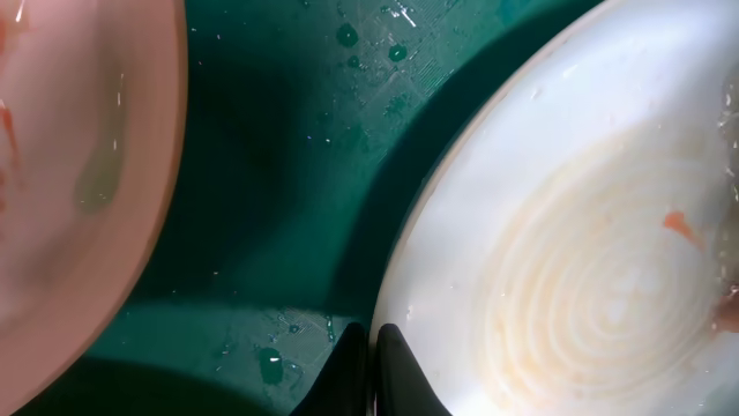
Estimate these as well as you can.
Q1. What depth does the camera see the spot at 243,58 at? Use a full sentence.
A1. The depth at the spot at 243,58 is 8.0 cm.

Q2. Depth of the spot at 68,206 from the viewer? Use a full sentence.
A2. The depth of the spot at 68,206 is 7.8 cm.

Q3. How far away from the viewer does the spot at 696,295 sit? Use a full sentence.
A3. In camera coordinates, the spot at 696,295 has a depth of 12.2 cm.

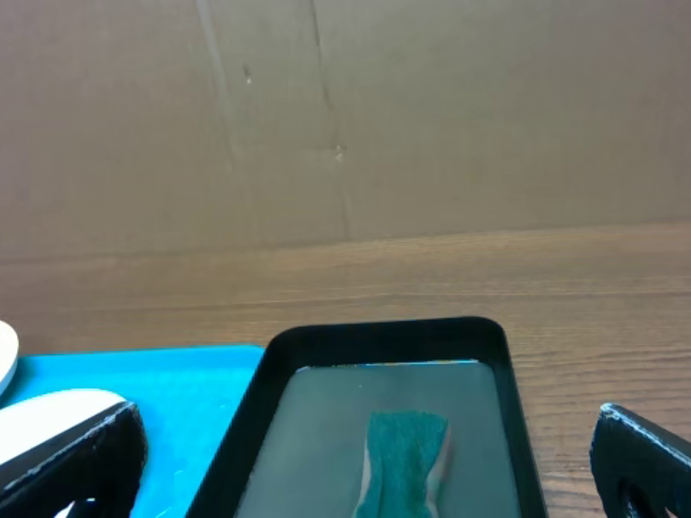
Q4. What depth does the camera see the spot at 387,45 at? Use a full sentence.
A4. The depth at the spot at 387,45 is 54.4 cm.

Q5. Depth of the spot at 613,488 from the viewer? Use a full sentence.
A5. The depth of the spot at 613,488 is 8.5 cm.

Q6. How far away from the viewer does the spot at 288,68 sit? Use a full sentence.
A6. In camera coordinates, the spot at 288,68 has a depth of 57.9 cm.

